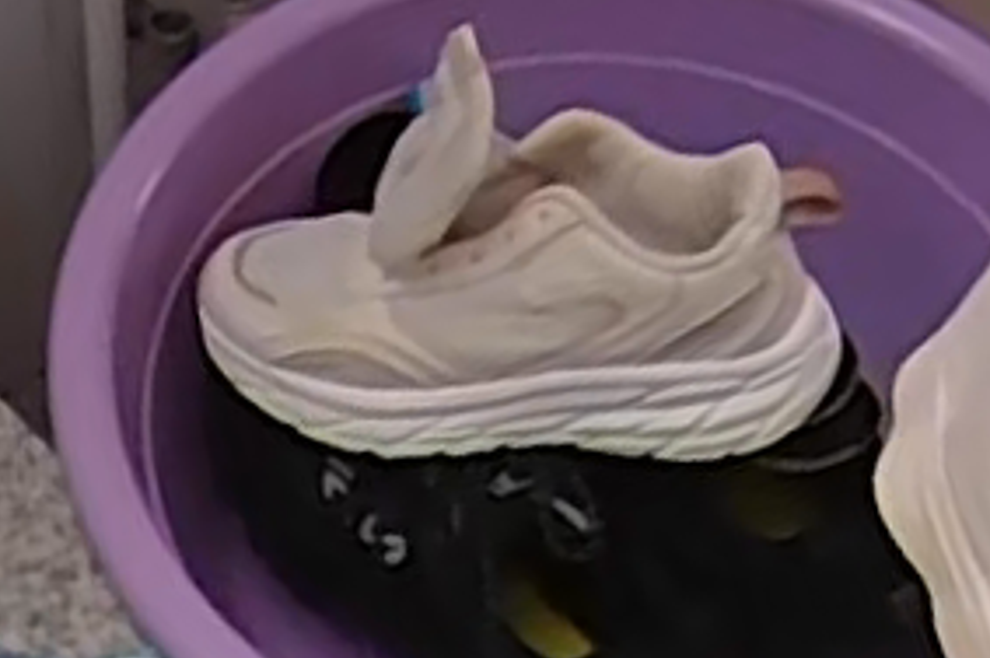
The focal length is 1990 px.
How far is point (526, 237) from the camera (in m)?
0.706
